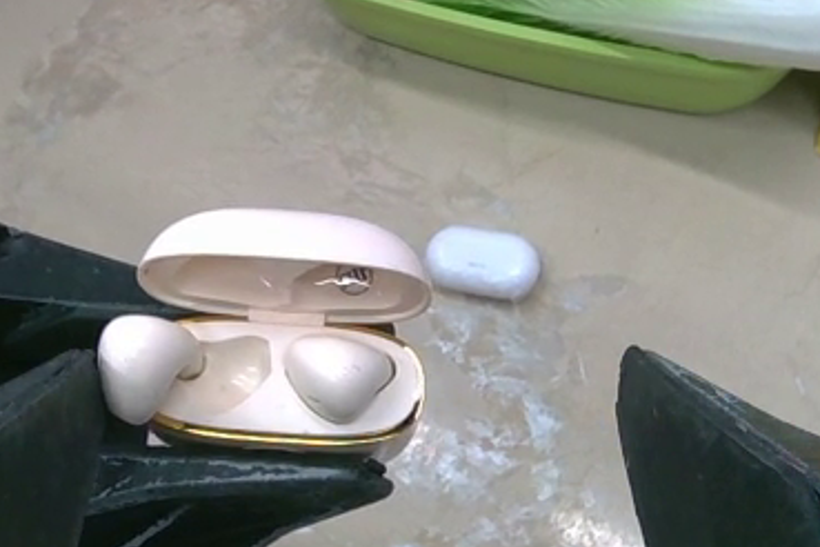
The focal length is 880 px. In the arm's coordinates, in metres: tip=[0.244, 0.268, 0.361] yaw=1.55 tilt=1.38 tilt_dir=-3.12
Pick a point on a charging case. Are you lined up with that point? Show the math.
Charging case: at (270, 279)
Where the gripper would land if lowered straight down: (365, 378)
Offset right in the picture ≈ -0.016 m
Offset up in the picture ≈ 0.018 m
Picture right, in the arm's axes = (cos(yaw), sin(yaw)) = (cos(1.55), sin(1.55)) = (0.021, 1.000)
Picture up, in the arm's axes = (-sin(yaw), cos(yaw)) = (-1.000, 0.021)
Move = offset right × picture right + offset up × picture up = -0.016 × (0.021, 1.000) + 0.018 × (-1.000, 0.021) = (-0.018, -0.016) m
Goal = tip + move = (0.244, 0.268) + (-0.018, -0.016) = (0.226, 0.252) m
Length of the move = √((-0.018)² + (-0.016)²) = 0.024 m
Lined up (within 0.02 m)? 0.024 ≥ 0.02, so no
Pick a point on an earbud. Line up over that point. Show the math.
Earbud: at (338, 374)
Where the gripper would land if lowered straight down: (365, 378)
Offset right in the picture ≈ -0.005 m
Offset up in the picture ≈ 0.001 m
Picture right, in the arm's axes = (cos(yaw), sin(yaw)) = (cos(1.55), sin(1.55)) = (0.021, 1.000)
Picture up, in the arm's axes = (-sin(yaw), cos(yaw)) = (-1.000, 0.021)
Move = offset right × picture right + offset up × picture up = -0.005 × (0.021, 1.000) + 0.001 × (-1.000, 0.021) = (-0.001, -0.005) m
Goal = tip + move = (0.244, 0.268) + (-0.001, -0.005) = (0.243, 0.263) m
Length of the move = √((-0.001)² + (-0.005)²) = 0.005 m
Already lined up (within 0.02 m)? 0.005 < 0.02, so yes
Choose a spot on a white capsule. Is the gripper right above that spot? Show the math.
White capsule: at (492, 263)
Where the gripper would land if lowered straight down: (365, 378)
Offset right in the picture ≈ 0.006 m
Offset up in the picture ≈ 0.186 m
Picture right, in the arm's axes = (cos(yaw), sin(yaw)) = (cos(1.55), sin(1.55)) = (0.021, 1.000)
Picture up, in the arm's axes = (-sin(yaw), cos(yaw)) = (-1.000, 0.021)
Move = offset right × picture right + offset up × picture up = 0.006 × (0.021, 1.000) + 0.186 × (-1.000, 0.021) = (-0.186, 0.010) m
Goal = tip + move = (0.244, 0.268) + (-0.186, 0.010) = (0.058, 0.278) m
Length of the move = √((-0.186)² + 0.010²) = 0.186 m
Lined up (within 0.02 m)? 0.186 ≥ 0.02, so no
